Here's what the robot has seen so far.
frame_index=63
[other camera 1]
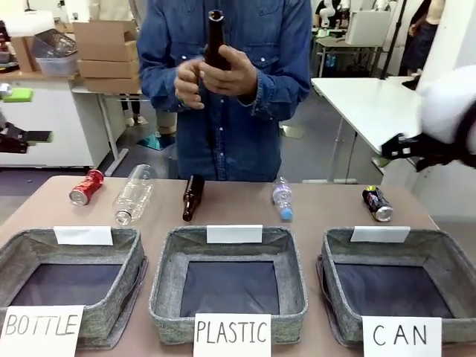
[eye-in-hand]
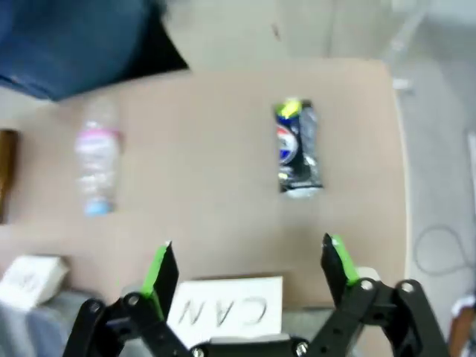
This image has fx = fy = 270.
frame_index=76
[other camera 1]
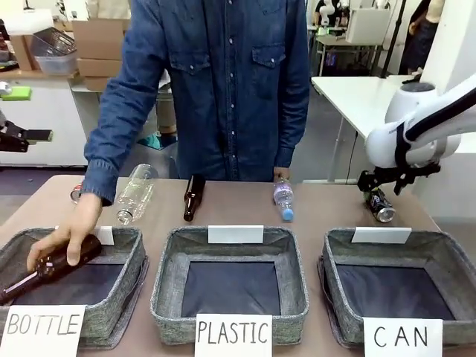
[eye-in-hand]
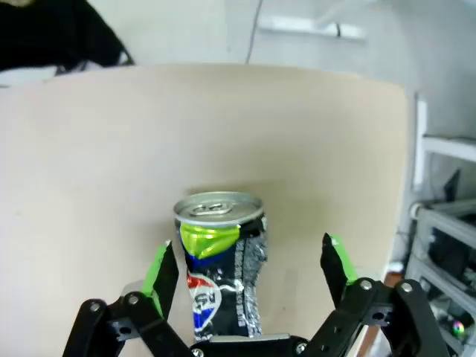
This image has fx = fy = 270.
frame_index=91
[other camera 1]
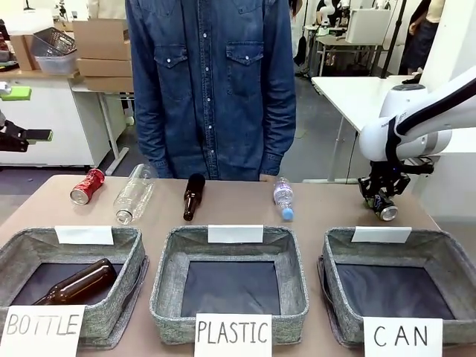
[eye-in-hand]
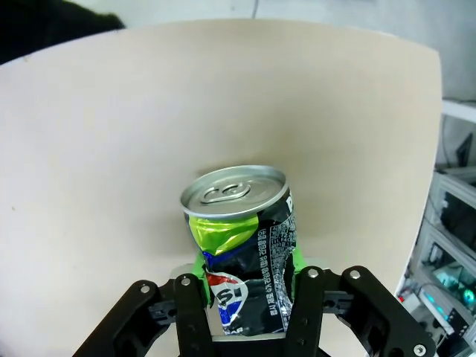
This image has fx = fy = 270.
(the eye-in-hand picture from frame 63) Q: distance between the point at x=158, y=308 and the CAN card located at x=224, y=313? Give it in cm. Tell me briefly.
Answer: Somewhere around 18.4 cm.
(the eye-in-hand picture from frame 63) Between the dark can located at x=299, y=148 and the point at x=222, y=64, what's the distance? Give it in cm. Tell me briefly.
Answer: I'd say 114.8 cm.
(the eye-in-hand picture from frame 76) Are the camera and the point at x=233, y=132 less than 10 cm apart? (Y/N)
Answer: N.
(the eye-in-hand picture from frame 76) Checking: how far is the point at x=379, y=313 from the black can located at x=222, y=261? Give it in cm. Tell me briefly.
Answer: Around 8.3 cm, point to point.
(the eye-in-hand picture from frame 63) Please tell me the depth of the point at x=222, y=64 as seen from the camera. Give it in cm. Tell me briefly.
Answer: Approximately 128.5 cm.
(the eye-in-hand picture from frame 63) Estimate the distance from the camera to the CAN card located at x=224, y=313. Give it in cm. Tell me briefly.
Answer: Close to 27.0 cm.
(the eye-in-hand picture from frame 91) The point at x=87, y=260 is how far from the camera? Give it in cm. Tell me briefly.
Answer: Looks like 16.2 cm.
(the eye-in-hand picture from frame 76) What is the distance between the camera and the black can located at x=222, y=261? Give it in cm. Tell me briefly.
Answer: I'd say 14.0 cm.
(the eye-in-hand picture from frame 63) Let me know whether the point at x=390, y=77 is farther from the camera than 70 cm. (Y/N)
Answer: N.
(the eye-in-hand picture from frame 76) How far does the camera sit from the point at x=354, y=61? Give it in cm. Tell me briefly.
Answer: About 98.2 cm from the camera.
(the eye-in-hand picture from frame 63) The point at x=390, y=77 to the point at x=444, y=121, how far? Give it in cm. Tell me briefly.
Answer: The distance is about 108.5 cm.
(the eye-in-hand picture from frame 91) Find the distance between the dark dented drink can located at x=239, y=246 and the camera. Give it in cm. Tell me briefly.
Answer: Maybe 11.9 cm.
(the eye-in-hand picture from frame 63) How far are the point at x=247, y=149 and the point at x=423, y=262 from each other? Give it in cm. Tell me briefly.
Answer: ~116.4 cm
